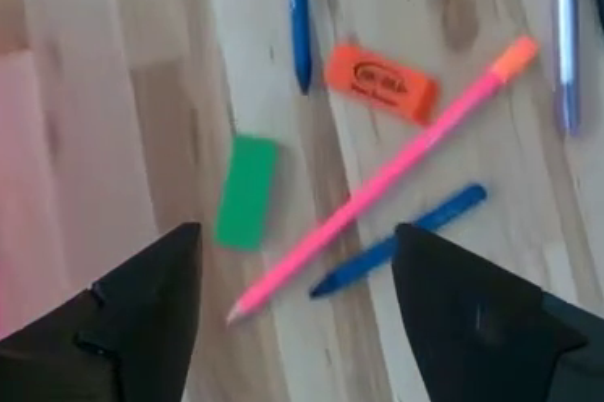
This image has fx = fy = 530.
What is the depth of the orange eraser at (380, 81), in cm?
23.8
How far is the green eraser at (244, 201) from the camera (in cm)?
23.4
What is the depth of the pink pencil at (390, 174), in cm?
23.2
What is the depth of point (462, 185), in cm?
23.1
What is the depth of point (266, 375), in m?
0.23
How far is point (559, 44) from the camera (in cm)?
23.3
